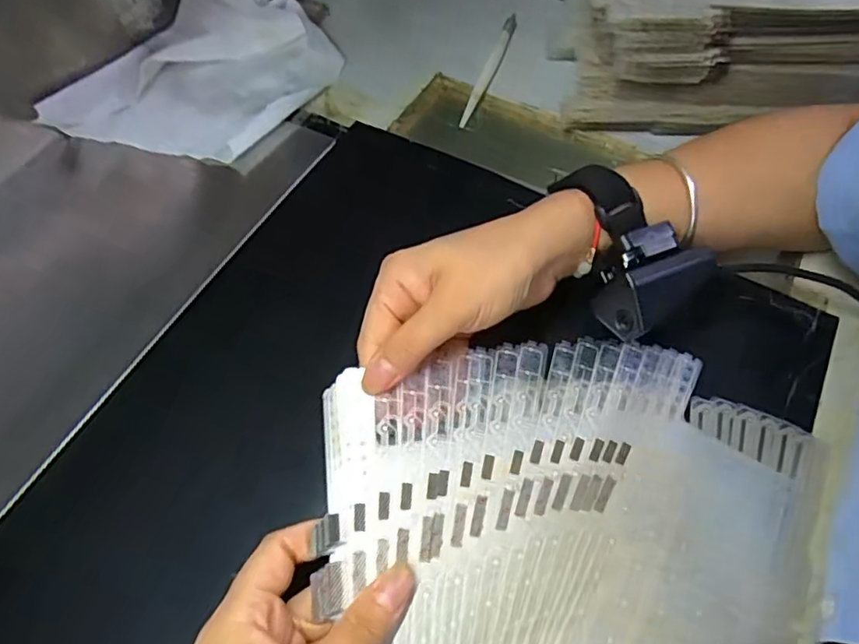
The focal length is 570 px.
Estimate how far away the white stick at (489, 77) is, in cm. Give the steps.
Opposite edges: (516, 16), (460, 129)
Actual size ≈ 10.2 cm
Size in pixels = √((516 − 460)² + (129 − 16)²) = 126 px
Depth = focal length × actual size ÷ size in pixels = 570 × 10.2 ÷ 126 = 46.1 cm
